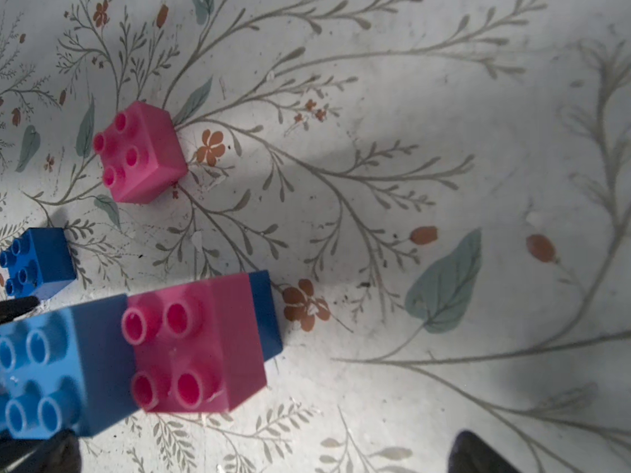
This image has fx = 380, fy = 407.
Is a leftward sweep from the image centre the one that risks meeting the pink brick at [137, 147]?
Yes.
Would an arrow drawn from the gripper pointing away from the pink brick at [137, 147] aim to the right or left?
Right.
